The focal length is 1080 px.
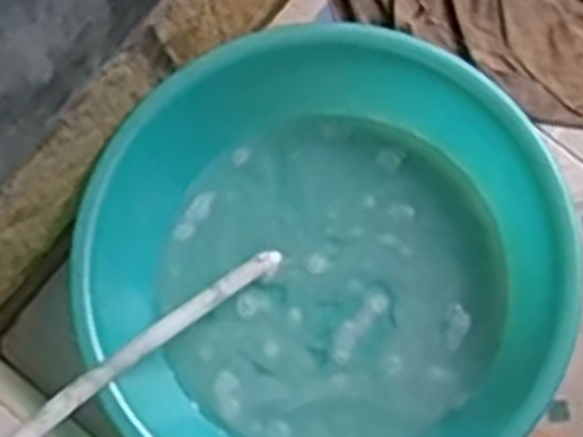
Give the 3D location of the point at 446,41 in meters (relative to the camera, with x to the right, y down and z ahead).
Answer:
(0.188, -0.215, 1.305)

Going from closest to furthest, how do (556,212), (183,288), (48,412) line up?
(48,412), (556,212), (183,288)

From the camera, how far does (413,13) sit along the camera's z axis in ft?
4.30

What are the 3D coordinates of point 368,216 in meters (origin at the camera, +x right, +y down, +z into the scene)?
(0.090, -0.002, 1.254)

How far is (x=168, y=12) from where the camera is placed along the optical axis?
1.07 m

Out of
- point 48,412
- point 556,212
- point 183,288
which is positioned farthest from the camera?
point 183,288

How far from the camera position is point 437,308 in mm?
1230

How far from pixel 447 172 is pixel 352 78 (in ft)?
0.52

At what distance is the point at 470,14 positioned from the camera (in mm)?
1303

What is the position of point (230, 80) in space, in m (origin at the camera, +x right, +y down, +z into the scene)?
(-0.069, -0.157, 1.236)

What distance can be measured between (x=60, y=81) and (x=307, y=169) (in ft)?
1.22

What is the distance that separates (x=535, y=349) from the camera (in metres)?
1.12

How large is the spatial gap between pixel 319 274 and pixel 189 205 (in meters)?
0.17

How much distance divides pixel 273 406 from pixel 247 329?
3.59 inches

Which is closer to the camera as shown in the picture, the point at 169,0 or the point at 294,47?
the point at 169,0

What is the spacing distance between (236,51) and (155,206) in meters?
0.20

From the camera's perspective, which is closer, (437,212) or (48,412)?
(48,412)

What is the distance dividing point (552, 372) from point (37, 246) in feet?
1.83

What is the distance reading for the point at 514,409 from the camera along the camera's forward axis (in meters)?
1.12

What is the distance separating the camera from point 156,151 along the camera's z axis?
1244mm

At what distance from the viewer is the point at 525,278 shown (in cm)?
116.9

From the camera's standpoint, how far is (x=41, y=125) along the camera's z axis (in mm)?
1013

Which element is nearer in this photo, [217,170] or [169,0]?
[169,0]
